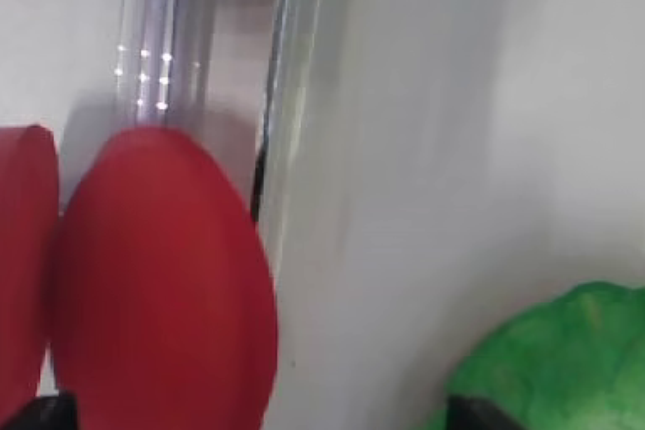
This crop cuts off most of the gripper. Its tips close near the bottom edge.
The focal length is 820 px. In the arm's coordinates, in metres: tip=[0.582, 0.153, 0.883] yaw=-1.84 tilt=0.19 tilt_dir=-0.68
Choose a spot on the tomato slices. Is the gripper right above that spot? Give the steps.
Tomato slices: at (165, 318)
Going straight down, the gripper lands at: (251, 369)
Gap right in the image ≈ -0.014 m
Gap up in the image ≈ 0.007 m
Image right, in the arm's axes = (cos(yaw), sin(yaw)) = (cos(-1.84), sin(-1.84)) = (-0.266, -0.964)
Image up, in the arm's axes = (-sin(yaw), cos(yaw)) = (0.964, -0.266)
Move = gap right × image right + gap up × image up = -0.014 × (-0.266, -0.964) + 0.007 × (0.964, -0.266) = (0.010, 0.012) m
Goal = tip + move = (0.582, 0.153) + (0.010, 0.012) = (0.592, 0.165) m
Distance to move = √(0.010² + 0.012²) = 0.016 m
Lined up (within 0.02 m)? 0.016 < 0.02, so yes
